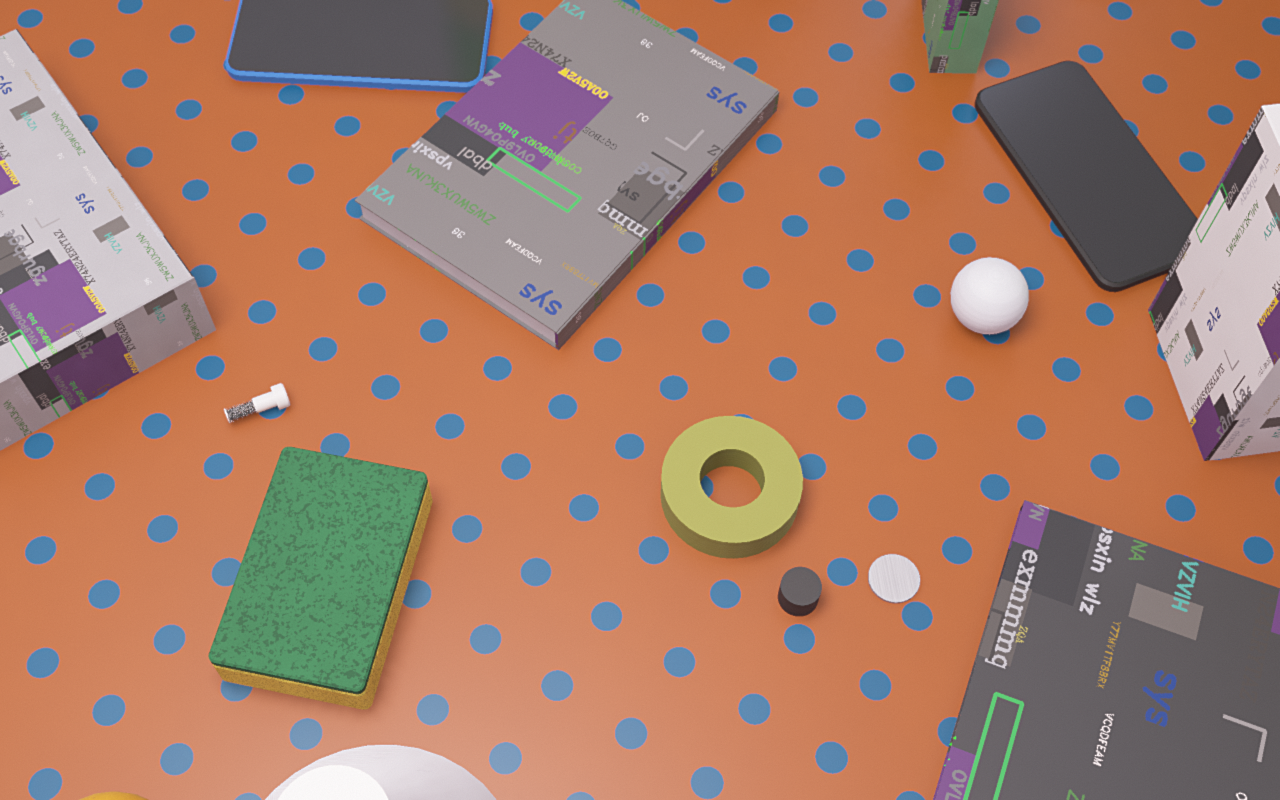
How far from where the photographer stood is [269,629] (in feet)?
2.301

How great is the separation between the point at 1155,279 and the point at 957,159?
0.421ft

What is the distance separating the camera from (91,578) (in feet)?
2.436

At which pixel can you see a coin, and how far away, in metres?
[893,578], 0.747 metres

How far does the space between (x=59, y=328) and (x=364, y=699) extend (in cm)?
23.8

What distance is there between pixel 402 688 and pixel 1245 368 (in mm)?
423

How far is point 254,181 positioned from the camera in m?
0.860

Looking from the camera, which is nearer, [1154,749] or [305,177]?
[1154,749]

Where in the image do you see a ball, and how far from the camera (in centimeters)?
[989,295], 78.8 centimeters

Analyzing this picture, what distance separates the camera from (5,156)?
2.633ft

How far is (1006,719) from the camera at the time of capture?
0.705 metres

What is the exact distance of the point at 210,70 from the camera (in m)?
0.899

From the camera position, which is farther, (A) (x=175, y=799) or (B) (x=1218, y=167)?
(B) (x=1218, y=167)

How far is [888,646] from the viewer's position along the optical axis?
28.83 inches

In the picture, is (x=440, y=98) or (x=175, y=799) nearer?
(x=175, y=799)

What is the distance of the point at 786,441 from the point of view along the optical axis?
2.506 feet

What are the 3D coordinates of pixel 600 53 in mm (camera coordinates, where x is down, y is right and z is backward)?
(-199, -23, -888)

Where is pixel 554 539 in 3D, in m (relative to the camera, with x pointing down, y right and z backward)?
(0.068, -0.042, -0.757)

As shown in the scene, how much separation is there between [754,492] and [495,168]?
0.233 metres
